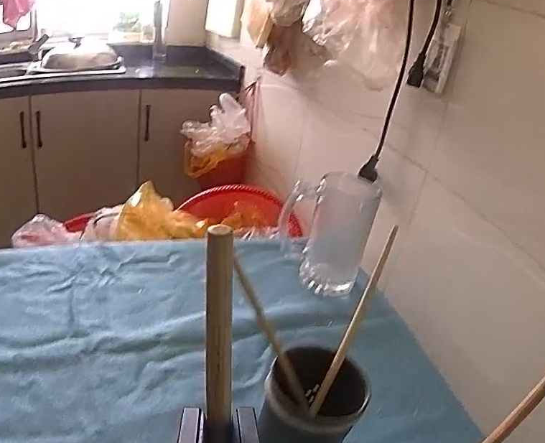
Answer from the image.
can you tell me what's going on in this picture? a gripper holds a wooden stick over a blue cloth-covered table with a dark cup holding two more sticks and a clear mug, with a kitchen counter and plastic bags in the background.
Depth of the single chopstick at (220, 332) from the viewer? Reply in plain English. 105 millimeters.
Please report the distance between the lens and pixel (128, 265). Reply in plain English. Estimated at 570 millimeters.
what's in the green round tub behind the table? the tub is red, not green, and has plastic bags in it
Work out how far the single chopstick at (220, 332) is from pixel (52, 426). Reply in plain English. I'd say 330 millimeters.
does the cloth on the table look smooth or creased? creased, with lots of wrinkles
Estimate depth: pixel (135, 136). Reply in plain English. 1448 millimeters or so.
